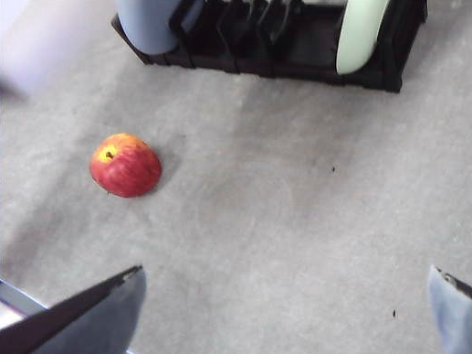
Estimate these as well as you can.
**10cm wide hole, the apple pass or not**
yes

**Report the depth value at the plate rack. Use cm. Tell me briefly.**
Maybe 53.4cm.

